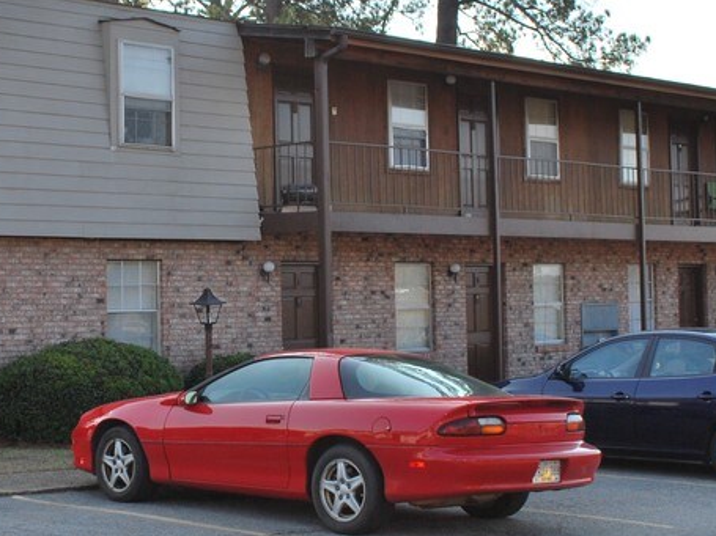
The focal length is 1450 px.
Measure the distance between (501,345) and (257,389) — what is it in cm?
1161

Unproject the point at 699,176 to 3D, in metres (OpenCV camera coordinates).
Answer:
(6.48, -1.76, 28.09)

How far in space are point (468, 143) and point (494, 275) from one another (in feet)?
10.4

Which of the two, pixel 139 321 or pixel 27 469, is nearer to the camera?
pixel 27 469

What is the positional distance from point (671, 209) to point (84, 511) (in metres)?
18.6

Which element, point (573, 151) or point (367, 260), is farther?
point (573, 151)

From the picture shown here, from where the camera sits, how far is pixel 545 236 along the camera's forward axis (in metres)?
24.1

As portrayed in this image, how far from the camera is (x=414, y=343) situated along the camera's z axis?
916 inches

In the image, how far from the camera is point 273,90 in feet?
70.3

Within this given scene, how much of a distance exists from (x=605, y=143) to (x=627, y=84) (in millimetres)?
2827

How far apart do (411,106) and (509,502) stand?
12805mm

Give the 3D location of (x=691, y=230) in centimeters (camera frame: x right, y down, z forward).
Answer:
(596, -69, 2651)

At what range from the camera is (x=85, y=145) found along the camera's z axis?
1824 cm

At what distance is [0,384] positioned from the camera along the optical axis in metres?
16.8

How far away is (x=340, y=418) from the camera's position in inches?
419

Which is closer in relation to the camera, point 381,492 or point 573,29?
point 381,492

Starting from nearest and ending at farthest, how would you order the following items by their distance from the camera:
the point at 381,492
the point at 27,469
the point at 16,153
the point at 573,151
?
the point at 381,492 < the point at 27,469 < the point at 16,153 < the point at 573,151

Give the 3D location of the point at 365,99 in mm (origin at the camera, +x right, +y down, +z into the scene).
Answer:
(122, -2643, 22655)

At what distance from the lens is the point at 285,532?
10655mm

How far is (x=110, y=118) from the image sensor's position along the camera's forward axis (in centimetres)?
1854

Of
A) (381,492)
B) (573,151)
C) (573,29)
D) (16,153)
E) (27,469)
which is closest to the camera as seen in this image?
(381,492)

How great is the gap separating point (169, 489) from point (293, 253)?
887 cm

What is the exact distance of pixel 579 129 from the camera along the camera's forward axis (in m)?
26.7
